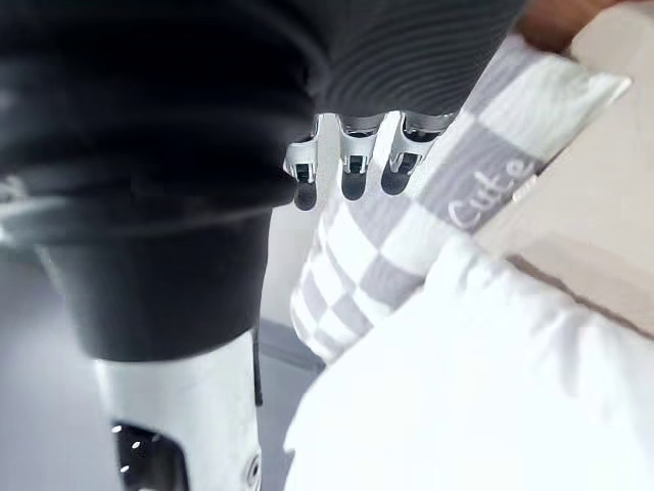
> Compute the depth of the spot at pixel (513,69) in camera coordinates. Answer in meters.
0.370 meters
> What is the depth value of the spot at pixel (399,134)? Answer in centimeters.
14.8 centimeters
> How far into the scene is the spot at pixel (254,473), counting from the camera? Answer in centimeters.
7.9 centimeters
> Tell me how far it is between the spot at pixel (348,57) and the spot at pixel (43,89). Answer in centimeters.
5.2 centimeters
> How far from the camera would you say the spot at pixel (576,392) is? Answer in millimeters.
201 millimeters
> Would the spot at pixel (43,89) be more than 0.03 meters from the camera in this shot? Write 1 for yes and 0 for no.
1
